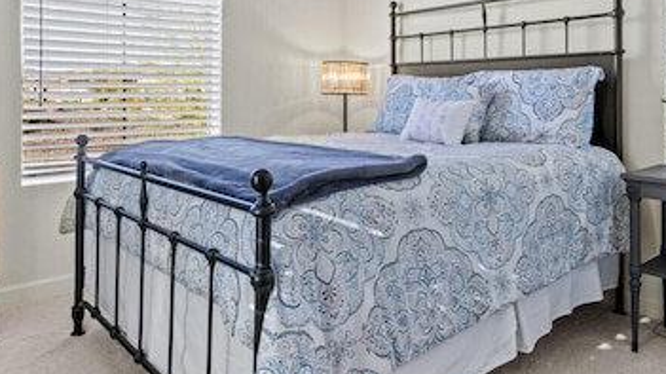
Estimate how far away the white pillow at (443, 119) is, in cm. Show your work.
Endpoints: (400, 137), (476, 102)
Actual span ≈ 43.9 cm
Apparent span = √((476 − 400)² + (137 − 102)²) = 84 px
Focal length ≈ 590 px
Depth = focal length × actual span / apparent span = 590 × 43.9 / 84 = 308.3 cm
